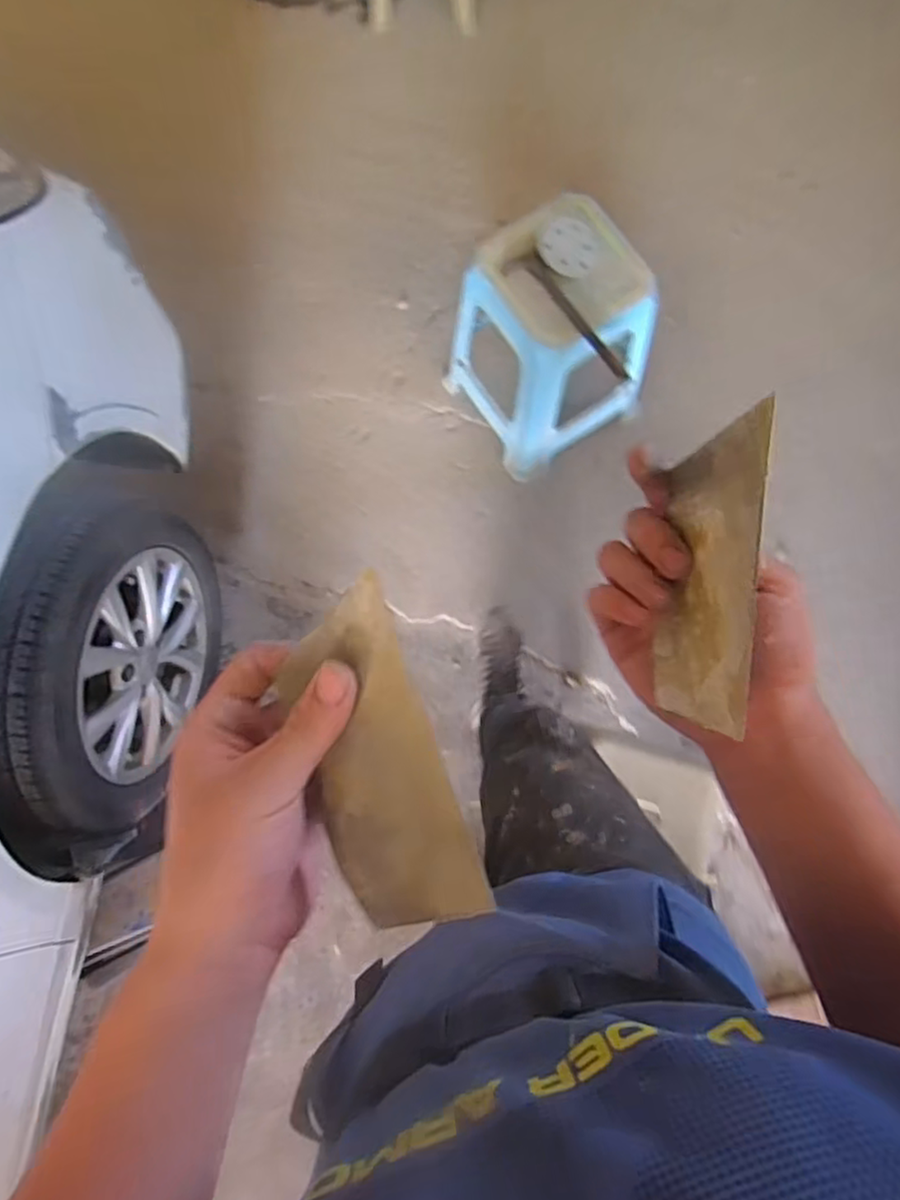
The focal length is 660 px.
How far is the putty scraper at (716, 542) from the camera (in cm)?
30.9
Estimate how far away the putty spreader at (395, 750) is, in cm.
28.5
